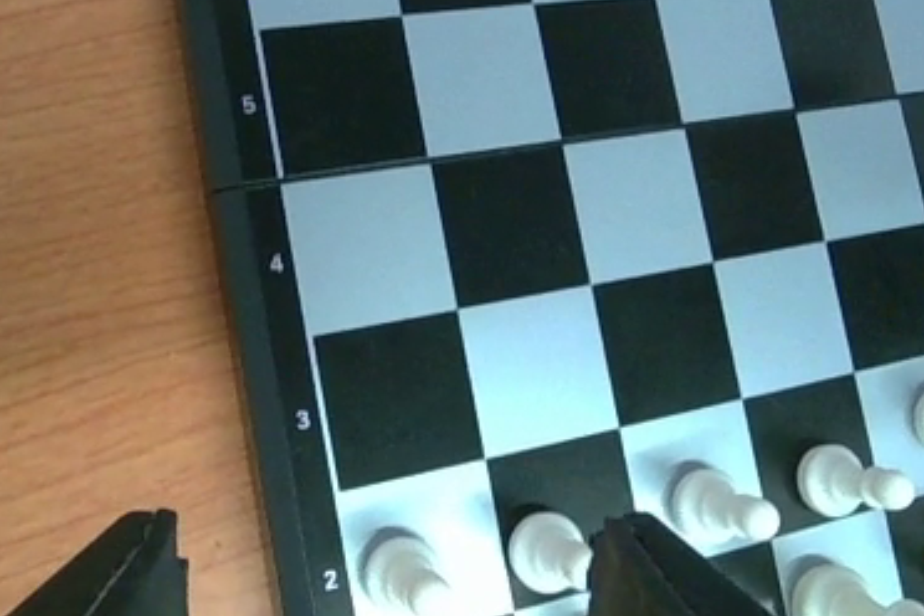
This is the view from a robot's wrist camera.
Operator: What's the forward offset of the board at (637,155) from the fingertips along the tool axis?
Robot: 0.136 metres
Operator: Give the lateral move that would center the gripper on the board.
Robot: Right 0.056 metres
Operator: What about the white pawn at (835,480), within 0.08 metres of the jaw tips? Answer yes or no.
Robot: No
